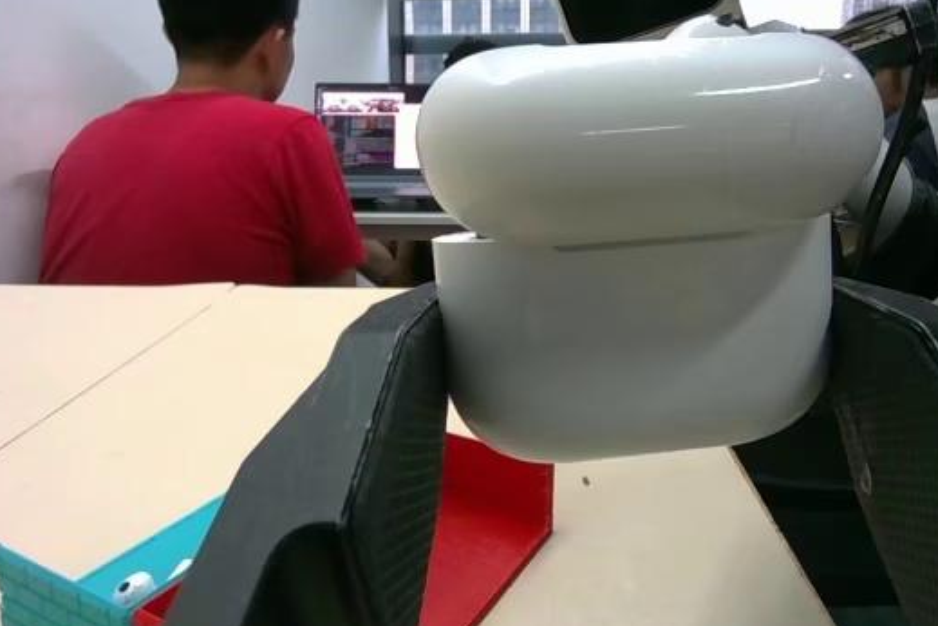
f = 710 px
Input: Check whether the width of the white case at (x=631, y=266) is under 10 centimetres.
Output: yes
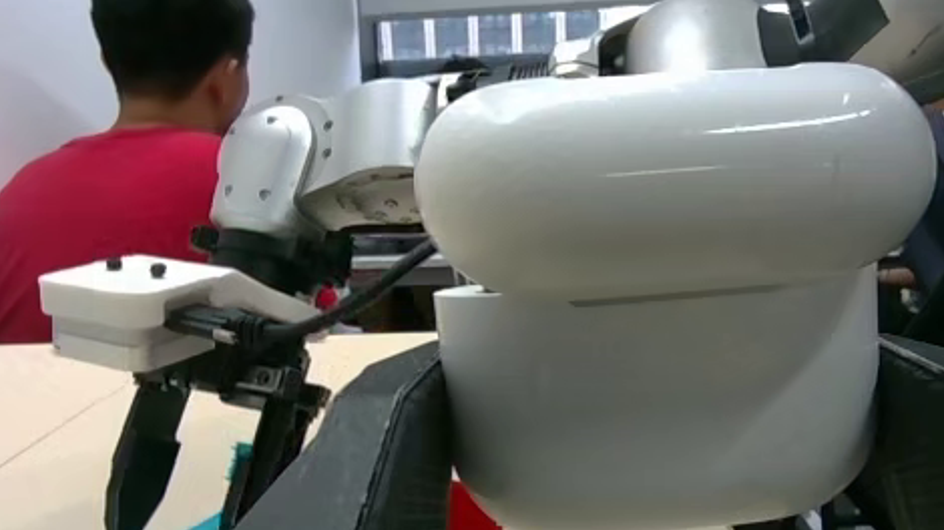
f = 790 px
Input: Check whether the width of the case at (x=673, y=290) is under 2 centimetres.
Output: no
